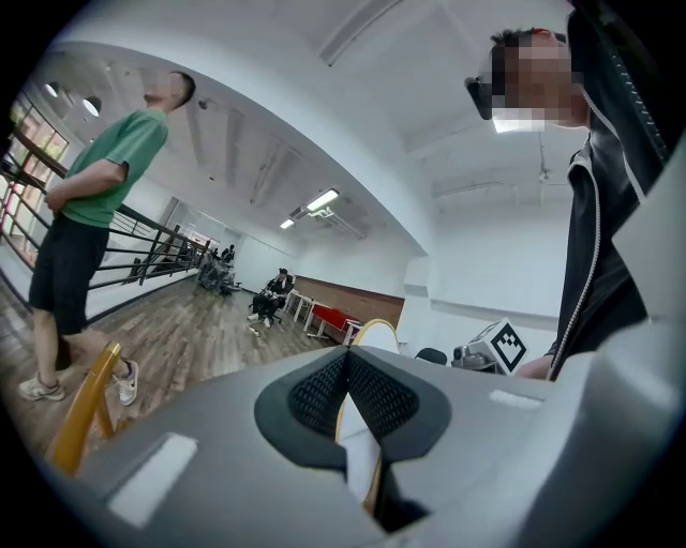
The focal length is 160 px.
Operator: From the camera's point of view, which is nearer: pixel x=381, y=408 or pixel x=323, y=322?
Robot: pixel x=381, y=408
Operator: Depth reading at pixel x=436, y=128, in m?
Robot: 1.55
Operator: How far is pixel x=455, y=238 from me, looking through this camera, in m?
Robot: 2.29
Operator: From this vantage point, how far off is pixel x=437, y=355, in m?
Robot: 1.76
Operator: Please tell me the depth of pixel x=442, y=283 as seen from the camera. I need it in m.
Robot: 2.21
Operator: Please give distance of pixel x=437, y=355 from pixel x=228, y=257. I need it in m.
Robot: 5.48
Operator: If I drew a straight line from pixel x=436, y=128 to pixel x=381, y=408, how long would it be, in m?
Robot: 2.69
